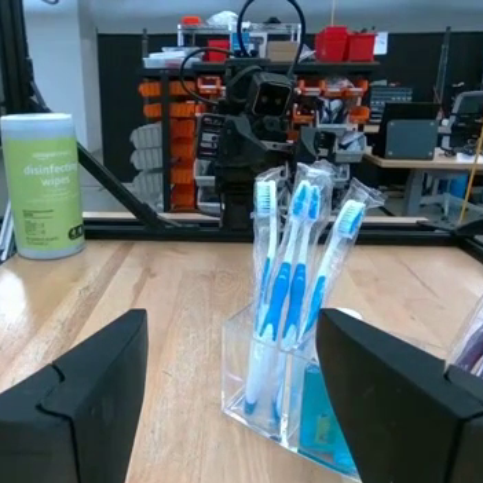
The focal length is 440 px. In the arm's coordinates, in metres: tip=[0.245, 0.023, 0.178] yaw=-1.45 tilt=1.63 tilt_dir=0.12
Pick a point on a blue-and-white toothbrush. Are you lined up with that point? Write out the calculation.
Blue-and-white toothbrush: at (311, 212)
Spot straight below the gripper: below the image
Error right in the image ≈ 0.084 m
Error up in the image ≈ 0.236 m
Image right, in the arm's axes = (cos(yaw), sin(yaw)) = (cos(-1.45), sin(-1.45)) = (0.121, -0.993)
Image up, in the arm's axes = (-sin(yaw), cos(yaw)) = (0.993, 0.121)
Move = error right * image right + error up * image up = 0.084 * (0.121, -0.993) + 0.236 * (0.993, 0.121) = (0.245, -0.055) m
Goal = tip + move = (0.245, 0.023) + (0.245, -0.055) = (0.490, -0.032) m
Length of the move = sqrt(0.245^2 + (-0.055)^2) = 0.251 m
Lined up (within 0.02 m)? 0.251 >= 0.02, so no
